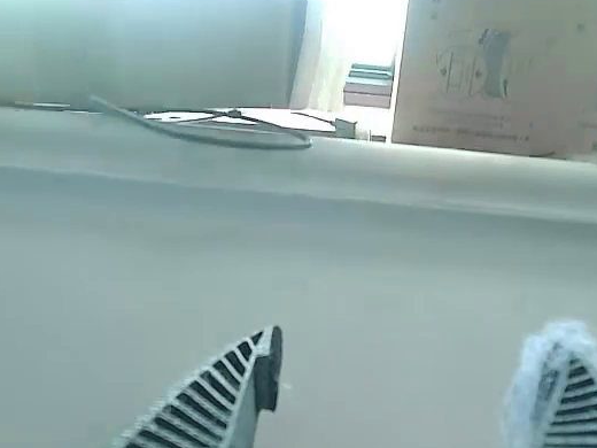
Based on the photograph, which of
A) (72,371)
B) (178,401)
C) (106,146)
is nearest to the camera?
(178,401)

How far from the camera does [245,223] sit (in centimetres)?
29.7

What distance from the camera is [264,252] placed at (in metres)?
0.30

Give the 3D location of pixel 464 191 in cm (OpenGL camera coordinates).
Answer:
(8.4, 1.7, -26.0)

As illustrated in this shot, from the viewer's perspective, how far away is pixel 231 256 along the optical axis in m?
0.30

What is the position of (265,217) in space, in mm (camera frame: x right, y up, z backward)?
(-19, 4, -296)

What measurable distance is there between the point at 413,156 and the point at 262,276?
0.364 feet

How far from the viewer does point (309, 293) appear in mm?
302

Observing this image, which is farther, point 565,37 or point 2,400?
point 2,400

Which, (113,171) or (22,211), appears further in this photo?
(22,211)

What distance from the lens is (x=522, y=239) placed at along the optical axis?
0.950ft

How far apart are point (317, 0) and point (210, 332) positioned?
191 millimetres

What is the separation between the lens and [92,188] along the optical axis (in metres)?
0.30

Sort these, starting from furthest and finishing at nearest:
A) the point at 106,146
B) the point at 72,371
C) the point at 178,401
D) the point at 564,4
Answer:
the point at 72,371 > the point at 564,4 > the point at 106,146 > the point at 178,401

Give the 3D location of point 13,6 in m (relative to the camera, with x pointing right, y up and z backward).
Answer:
(-0.128, 0.098, -0.242)

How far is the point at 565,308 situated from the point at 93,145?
272 millimetres

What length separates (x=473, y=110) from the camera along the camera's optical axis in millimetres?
308

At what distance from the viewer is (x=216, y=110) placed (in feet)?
0.78

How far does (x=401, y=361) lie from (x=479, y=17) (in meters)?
0.20

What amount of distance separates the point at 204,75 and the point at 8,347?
0.692ft

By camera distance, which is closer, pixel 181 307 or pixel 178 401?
pixel 178 401

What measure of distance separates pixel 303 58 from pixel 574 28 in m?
0.17

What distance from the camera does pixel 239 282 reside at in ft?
0.99
